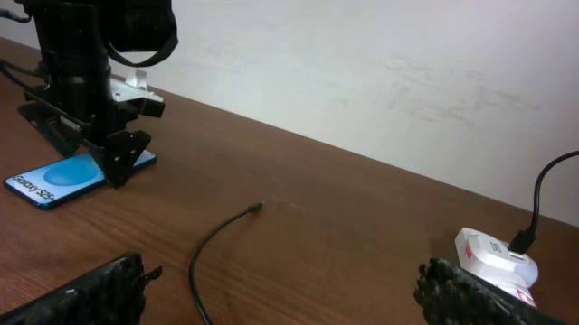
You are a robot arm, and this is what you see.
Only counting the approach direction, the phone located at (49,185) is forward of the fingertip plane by twenty-two centimetres.
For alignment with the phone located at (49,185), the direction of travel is left.
